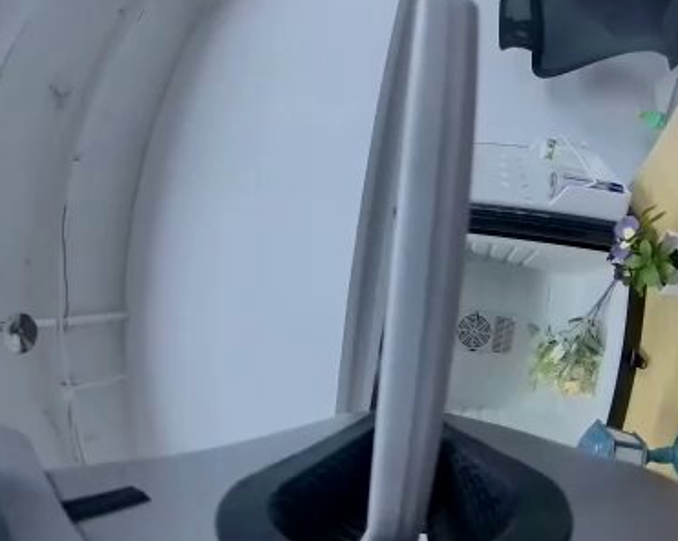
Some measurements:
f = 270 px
Is the point at 507,258 further back in the scene than the point at 265,337? Answer yes or no. no
Please report the distance between the lens and the point at 187,119. A rough figure will do. 146 centimetres
Which lies at a shorter distance from the camera: the point at 616,251 or the point at 181,439? the point at 616,251
